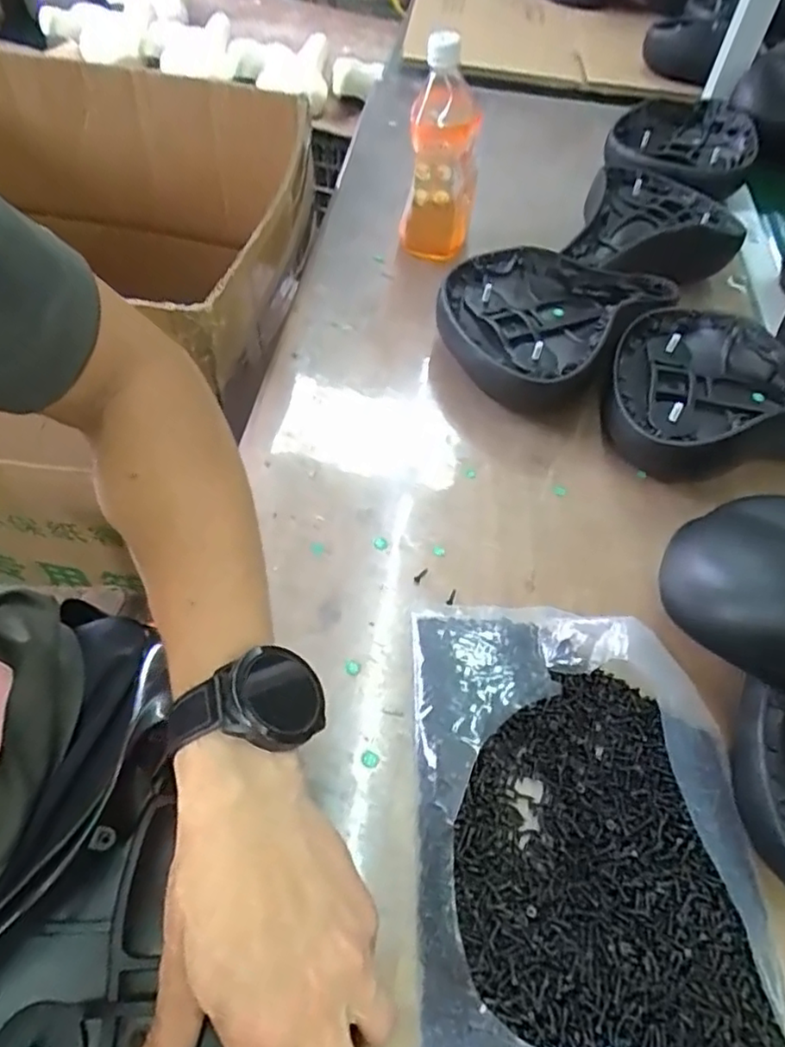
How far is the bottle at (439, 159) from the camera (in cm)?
64.8
